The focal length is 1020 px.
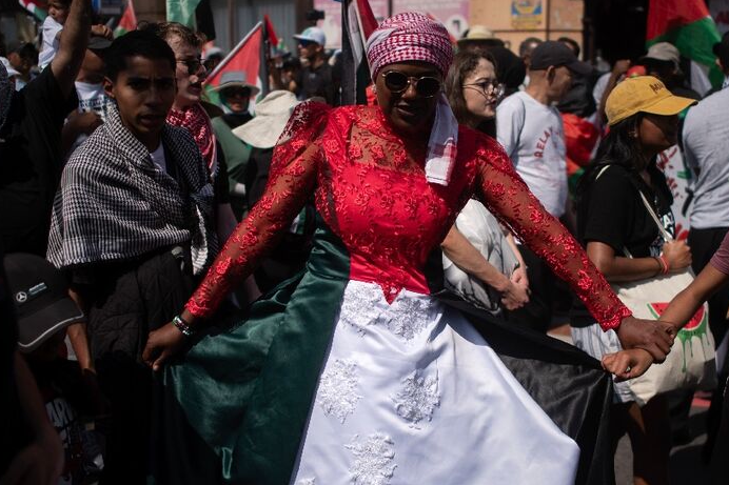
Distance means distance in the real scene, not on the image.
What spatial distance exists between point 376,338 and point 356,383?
0.48 ft

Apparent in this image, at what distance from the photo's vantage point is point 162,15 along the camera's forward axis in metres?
18.4

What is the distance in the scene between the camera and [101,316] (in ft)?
11.0

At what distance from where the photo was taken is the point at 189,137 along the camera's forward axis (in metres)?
3.78

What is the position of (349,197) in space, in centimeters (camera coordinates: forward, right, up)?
(305, -5, 14)

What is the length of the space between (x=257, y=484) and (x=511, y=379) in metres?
0.82

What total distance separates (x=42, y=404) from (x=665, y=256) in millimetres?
2581

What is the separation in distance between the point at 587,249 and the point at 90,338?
1806 millimetres

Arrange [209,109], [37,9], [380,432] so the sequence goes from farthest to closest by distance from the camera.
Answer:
[37,9] > [209,109] > [380,432]

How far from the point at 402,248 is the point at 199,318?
67 cm

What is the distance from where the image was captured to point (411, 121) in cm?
306

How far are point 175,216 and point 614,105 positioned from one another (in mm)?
1739

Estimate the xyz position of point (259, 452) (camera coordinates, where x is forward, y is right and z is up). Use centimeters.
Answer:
(301, -31, -62)

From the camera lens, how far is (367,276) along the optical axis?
10.1ft

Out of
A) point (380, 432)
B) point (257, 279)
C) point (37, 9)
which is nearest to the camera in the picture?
point (380, 432)

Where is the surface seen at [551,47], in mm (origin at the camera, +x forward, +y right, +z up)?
(6037, 1114, 1161)

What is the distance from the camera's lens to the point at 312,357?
3061 mm

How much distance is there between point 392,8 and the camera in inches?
571

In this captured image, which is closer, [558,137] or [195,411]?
[195,411]

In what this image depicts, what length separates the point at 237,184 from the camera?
592 cm

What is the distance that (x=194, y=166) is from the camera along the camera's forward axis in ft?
12.1

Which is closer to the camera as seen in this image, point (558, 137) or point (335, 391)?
point (335, 391)

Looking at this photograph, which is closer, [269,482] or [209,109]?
[269,482]
